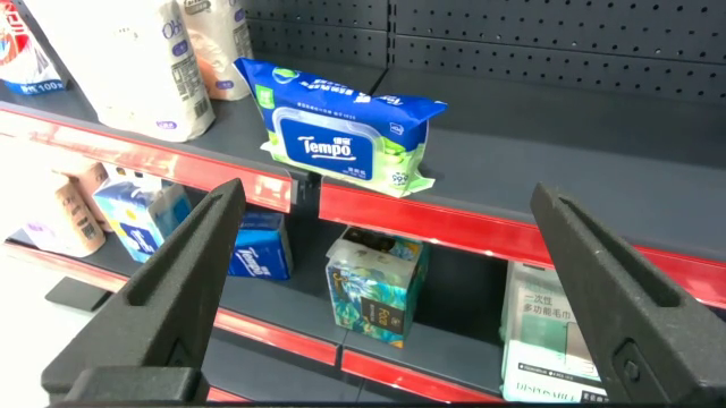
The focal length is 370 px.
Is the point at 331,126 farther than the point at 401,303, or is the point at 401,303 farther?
the point at 401,303

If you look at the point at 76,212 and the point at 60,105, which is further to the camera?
the point at 76,212

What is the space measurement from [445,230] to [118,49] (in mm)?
410

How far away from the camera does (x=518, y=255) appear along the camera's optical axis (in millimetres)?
368

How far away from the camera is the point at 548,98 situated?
520 mm

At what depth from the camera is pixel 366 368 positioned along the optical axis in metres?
0.716

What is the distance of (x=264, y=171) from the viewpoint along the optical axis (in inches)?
17.92

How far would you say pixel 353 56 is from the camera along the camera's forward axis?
0.647 metres

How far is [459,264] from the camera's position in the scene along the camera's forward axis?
816mm

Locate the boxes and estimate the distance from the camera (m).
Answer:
(374, 282), 0.600 m

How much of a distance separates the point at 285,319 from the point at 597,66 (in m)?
0.712

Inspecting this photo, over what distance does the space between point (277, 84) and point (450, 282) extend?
569mm

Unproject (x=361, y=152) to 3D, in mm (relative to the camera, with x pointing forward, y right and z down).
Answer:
(378, 0, -56)

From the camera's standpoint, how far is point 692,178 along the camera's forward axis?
391 millimetres

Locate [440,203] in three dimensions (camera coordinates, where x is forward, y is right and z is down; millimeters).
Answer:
(388, 83, -5)

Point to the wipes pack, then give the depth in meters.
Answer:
(339, 125), 0.367 meters

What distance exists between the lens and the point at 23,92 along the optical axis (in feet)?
1.865

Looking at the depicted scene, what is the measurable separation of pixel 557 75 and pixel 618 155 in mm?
176

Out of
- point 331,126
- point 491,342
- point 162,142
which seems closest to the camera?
point 331,126
